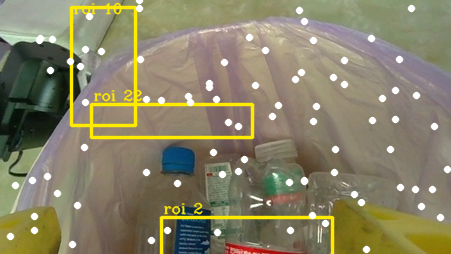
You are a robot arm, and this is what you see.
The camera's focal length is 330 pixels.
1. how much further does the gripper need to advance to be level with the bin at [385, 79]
10.2 centimetres
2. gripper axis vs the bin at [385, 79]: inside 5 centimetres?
no
